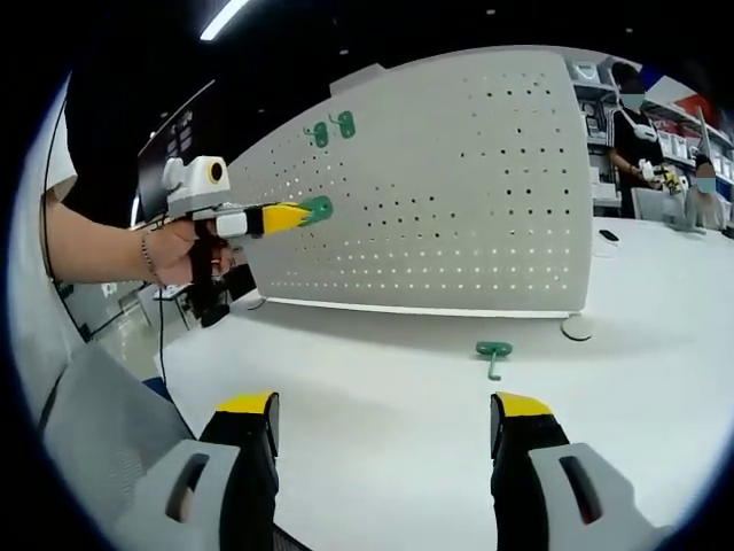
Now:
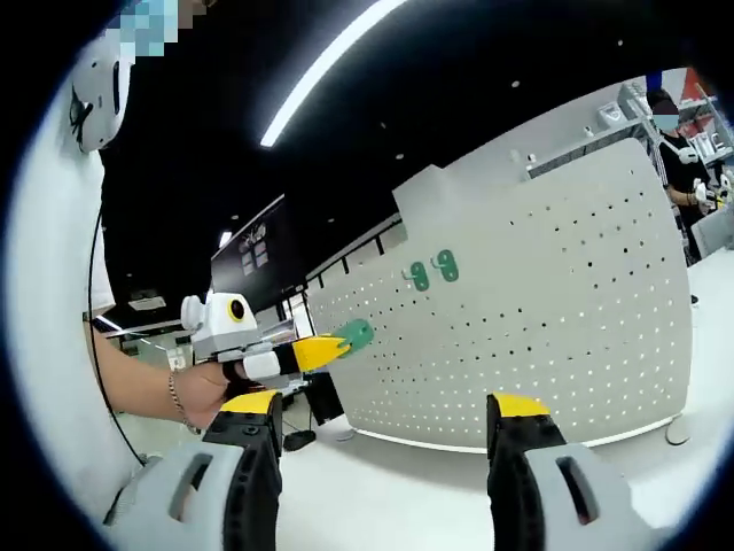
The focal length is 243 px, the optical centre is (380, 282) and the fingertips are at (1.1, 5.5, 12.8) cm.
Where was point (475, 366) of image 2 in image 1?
[382, 231]
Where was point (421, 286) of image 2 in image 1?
[321, 143]
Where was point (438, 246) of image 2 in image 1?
[341, 108]
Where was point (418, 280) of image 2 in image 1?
[318, 138]
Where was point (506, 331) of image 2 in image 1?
[412, 197]
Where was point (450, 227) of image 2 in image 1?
[356, 94]
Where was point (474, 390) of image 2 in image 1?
[380, 256]
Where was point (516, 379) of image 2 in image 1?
[421, 247]
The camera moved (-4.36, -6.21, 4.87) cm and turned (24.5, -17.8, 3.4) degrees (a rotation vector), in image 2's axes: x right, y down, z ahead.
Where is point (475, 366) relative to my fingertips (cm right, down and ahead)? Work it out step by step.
In image 1: (382, 231)
Lens distortion: too large to triangulate
Estimated depth ≈ 31.4 cm
Right of the camera ≈ 13.5 cm
Down from the camera ≈ 12.0 cm
Offset = (right, down, depth) − fingertips = (13.5, 12.0, 31.4) − (1.1, 5.5, 12.8) = (12.4, 6.5, 18.6) cm
Would closing now pinch that exact spot? no
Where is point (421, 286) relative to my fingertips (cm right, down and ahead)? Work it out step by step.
In image 1: (321, 143)
Lens distortion: too large to triangulate
Estimated depth ≈ 36.2 cm
Right of the camera = (x − centre x) × depth / focal length = (421 − 380) × 36.2 / 243 = 6.1 cm
Down from the camera = (y − centre y) × depth / focal length = (286 − 282) × 36.2 / 243 = 0.6 cm
Offset = (right, down, depth) − fingertips = (6.1, 0.6, 36.2) − (1.1, 5.5, 12.8) = (5.0, -4.9, 23.4) cm
Would closing now pinch that exact spot? no
